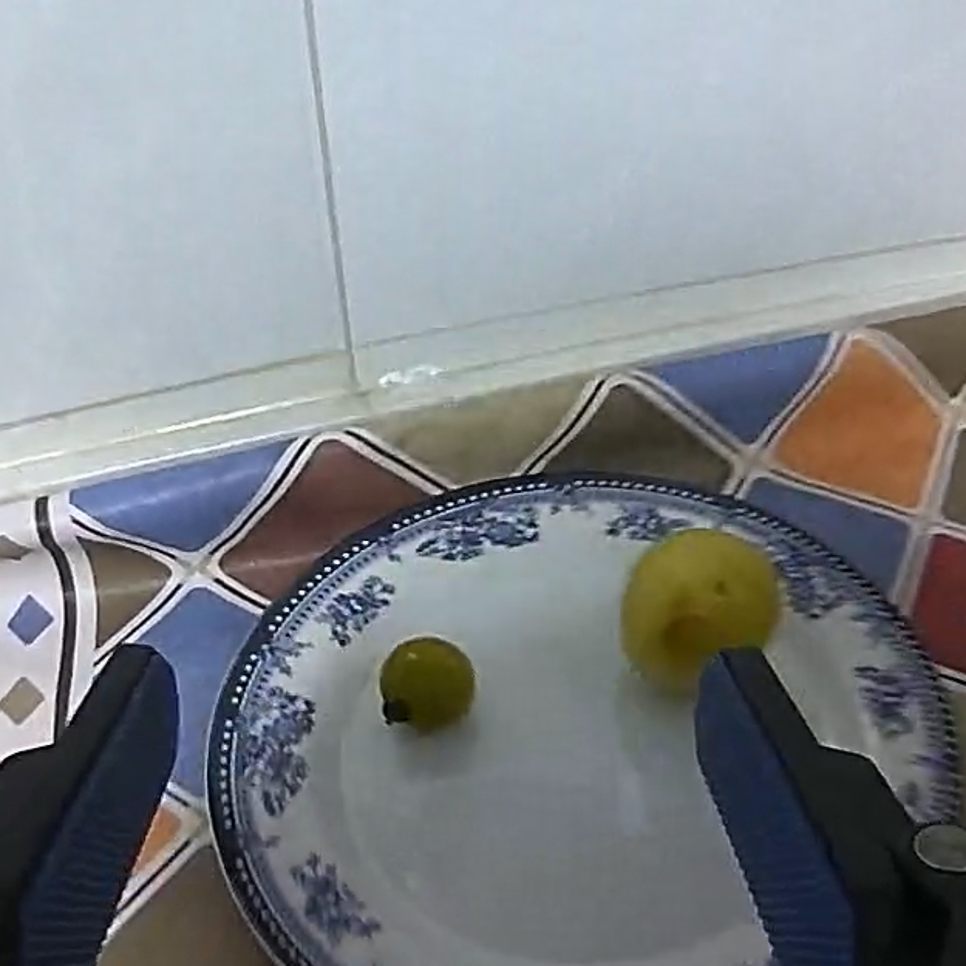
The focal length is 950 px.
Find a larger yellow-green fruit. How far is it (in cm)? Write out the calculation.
Pixel: (699, 591)
Edge pixels: (622, 650), (769, 557)
Size in the image = sqrt((769 - 622)**2 + (650 - 557)**2) = 174 px
Actual size ~ 5.1 cm
Depth = focal length * actual size / size in the image = 950 * 5.1 / 174 = 27.8 cm
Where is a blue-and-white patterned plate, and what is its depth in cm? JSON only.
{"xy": [897, 725], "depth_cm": 24.7}
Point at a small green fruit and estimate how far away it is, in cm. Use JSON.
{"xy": [427, 680], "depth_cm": 26.4}
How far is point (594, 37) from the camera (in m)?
0.30
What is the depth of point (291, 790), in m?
0.25
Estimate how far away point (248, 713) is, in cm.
26.8
